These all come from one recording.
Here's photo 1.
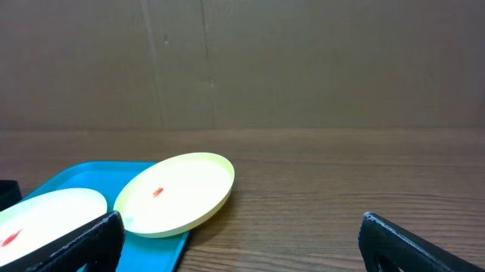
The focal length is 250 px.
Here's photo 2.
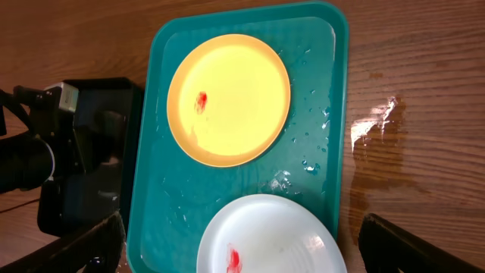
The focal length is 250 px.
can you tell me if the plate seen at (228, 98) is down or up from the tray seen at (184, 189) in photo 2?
up

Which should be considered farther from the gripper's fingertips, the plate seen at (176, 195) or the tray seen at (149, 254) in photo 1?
the plate

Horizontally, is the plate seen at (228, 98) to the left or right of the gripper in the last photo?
left

